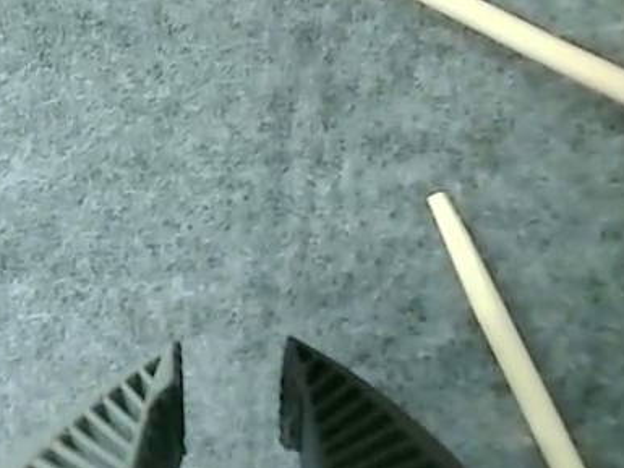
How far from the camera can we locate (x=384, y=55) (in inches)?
6.56

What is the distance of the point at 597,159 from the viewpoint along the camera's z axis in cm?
15.6

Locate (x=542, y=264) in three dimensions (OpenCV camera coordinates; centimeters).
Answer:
(4.6, 0.6, 15.4)

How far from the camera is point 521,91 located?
161 mm

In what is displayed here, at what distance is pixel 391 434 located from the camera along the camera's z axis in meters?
0.107

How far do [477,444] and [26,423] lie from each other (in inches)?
3.89

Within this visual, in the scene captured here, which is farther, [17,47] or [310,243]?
[17,47]

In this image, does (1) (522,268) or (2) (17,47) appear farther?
(2) (17,47)

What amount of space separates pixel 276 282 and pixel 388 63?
55mm

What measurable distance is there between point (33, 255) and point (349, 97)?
0.083m

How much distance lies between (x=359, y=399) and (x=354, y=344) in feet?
0.130

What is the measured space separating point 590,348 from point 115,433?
3.76 inches

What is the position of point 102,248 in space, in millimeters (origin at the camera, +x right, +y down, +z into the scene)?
(-49, 3, 168)

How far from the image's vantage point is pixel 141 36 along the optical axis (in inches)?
6.95

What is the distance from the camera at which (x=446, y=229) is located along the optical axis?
15.7 cm

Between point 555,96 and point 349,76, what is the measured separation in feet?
0.142

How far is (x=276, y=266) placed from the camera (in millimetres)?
161

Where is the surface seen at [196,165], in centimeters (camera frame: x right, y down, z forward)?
(-2.7, -1.6, 16.8)

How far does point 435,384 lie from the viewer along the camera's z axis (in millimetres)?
152

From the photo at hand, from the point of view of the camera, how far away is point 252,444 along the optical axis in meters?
0.154

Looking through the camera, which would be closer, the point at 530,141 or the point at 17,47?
the point at 530,141
